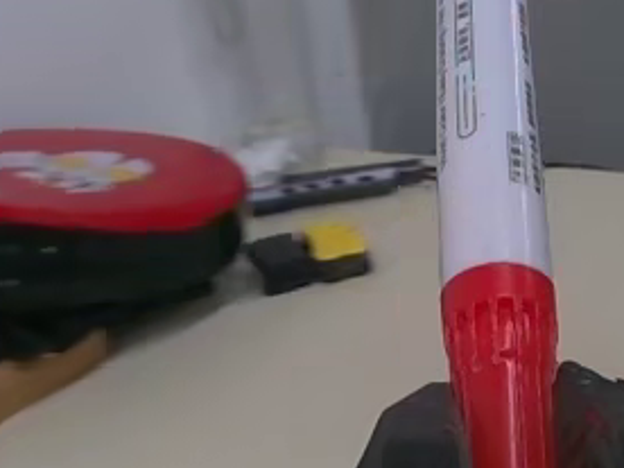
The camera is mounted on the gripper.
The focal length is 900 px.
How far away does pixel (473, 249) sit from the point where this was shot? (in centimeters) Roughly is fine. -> That's 11cm.
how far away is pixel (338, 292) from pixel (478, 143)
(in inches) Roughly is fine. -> About 18in apart.
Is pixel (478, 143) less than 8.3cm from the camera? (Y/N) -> N
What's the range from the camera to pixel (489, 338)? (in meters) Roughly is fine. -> About 0.10m from the camera.
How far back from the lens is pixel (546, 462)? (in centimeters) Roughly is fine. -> About 9cm.
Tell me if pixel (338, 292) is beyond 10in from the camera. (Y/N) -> Y
